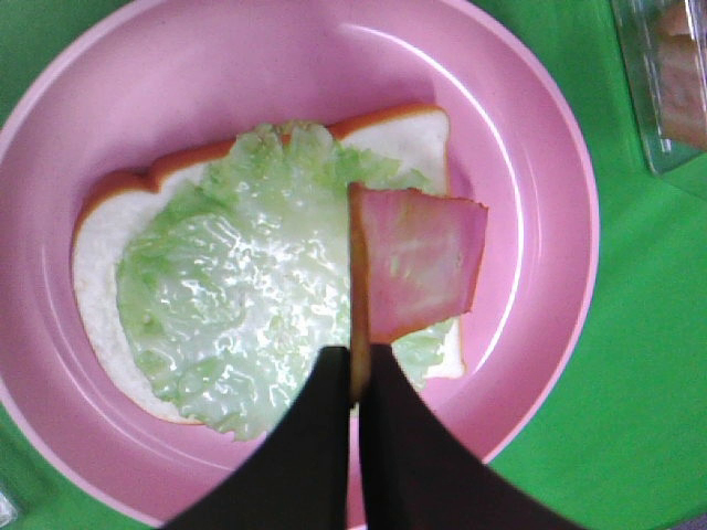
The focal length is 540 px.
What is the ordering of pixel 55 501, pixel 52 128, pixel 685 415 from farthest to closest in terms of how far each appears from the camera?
pixel 685 415, pixel 55 501, pixel 52 128

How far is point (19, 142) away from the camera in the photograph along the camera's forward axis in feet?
0.502

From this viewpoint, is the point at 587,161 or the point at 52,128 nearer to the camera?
the point at 52,128

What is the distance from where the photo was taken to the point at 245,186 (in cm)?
17.0

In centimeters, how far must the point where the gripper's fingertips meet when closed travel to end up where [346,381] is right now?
2.2

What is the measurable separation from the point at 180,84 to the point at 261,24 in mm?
32

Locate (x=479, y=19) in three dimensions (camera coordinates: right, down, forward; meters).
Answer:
(0.039, -0.068, 0.168)

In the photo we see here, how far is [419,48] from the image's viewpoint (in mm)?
183

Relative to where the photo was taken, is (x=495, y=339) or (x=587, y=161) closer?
(x=587, y=161)

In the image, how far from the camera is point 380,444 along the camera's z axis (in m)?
0.080

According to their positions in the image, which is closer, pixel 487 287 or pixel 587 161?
pixel 587 161

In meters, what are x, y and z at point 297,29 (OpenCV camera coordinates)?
(-0.017, -0.067, 0.174)

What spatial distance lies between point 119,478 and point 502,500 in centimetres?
17.4

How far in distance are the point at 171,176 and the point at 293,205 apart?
0.128 ft

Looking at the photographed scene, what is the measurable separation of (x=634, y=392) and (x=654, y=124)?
0.133 m

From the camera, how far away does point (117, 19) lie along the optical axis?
145 mm

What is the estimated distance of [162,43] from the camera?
0.533 feet

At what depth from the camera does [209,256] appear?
17.6cm

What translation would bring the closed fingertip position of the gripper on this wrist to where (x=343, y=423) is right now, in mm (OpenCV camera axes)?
(-1, -3, -35)

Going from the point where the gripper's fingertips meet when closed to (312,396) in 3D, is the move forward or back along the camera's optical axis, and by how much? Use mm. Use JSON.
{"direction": "back", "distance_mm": 28}

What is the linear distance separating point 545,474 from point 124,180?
23.9cm

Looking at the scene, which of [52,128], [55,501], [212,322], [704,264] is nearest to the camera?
[52,128]

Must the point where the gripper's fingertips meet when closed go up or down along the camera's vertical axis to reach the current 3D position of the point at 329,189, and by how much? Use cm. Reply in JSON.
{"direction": "up", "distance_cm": 4.9}

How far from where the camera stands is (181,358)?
0.607 ft

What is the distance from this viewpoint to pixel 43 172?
6.55 inches

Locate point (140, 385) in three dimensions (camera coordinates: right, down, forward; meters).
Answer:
(-0.072, 0.050, 0.188)

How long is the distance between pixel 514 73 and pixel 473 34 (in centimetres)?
2.0
